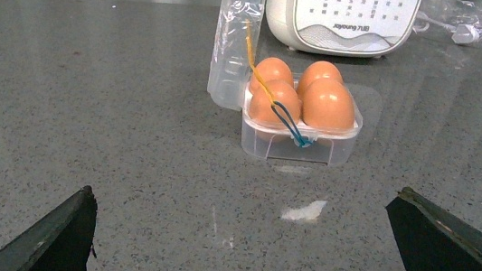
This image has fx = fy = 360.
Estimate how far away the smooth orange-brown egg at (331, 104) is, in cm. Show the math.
Physical span: about 4.0 cm
Edge pixels: (302, 106), (353, 103)
Apparent span = sqrt((353 - 302)^2 + (106 - 103)^2) = 51 px
Distance = focal length * physical span / apparent span = 360 * 4.0 / 51 = 28.2 cm
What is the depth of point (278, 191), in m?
0.27
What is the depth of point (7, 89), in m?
0.39
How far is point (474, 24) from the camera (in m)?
0.59
